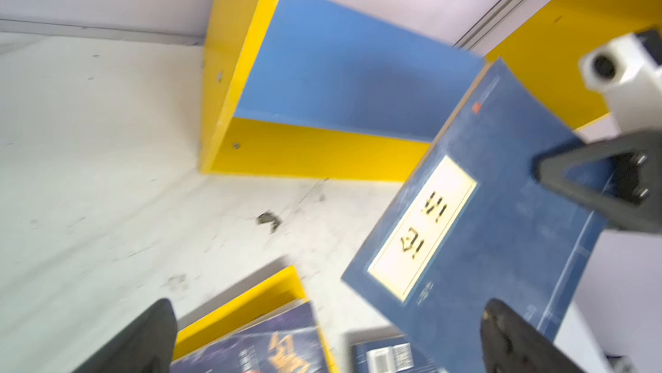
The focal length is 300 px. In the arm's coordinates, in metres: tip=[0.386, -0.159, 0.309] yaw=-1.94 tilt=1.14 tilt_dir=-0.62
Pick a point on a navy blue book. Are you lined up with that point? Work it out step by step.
Navy blue book: pixel (475, 235)
Going straight down, the gripper lands at: (196, 357)
Offset right in the picture ~ 0.138 m
Offset up in the picture ~ 0.060 m
Picture right, in the arm's axes = (cos(yaw), sin(yaw)) = (cos(-1.94), sin(-1.94)) = (-0.361, -0.933)
Picture up, in the arm's axes = (-sin(yaw), cos(yaw)) = (0.933, -0.361)
Move = offset right * picture right + offset up * picture up = 0.138 * (-0.361, -0.933) + 0.060 * (0.933, -0.361) = (0.006, -0.150) m
New position = tip + move = (0.386, -0.159) + (0.006, -0.150) = (0.392, -0.309) m
Length of the move = sqrt(0.006**2 + (-0.150)**2) = 0.150 m
Lined up (within 0.02 m)? 0.150 >= 0.02, so no
